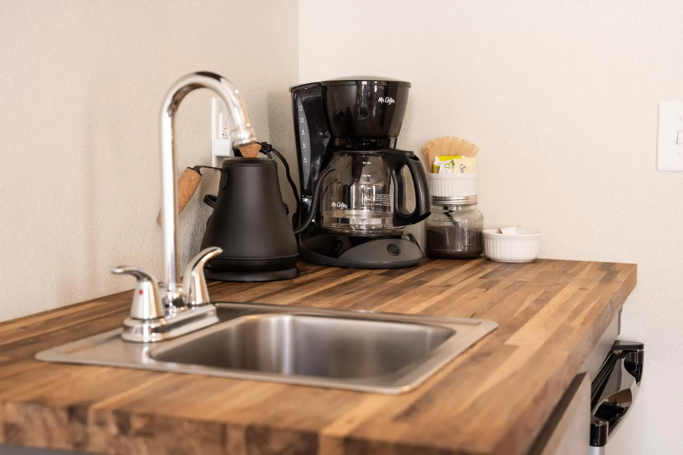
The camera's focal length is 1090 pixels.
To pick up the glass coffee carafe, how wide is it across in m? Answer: ~0.19 m
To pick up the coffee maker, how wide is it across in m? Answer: ~0.22 m
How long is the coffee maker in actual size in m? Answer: ~0.33 m
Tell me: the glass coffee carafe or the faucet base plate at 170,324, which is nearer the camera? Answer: the faucet base plate
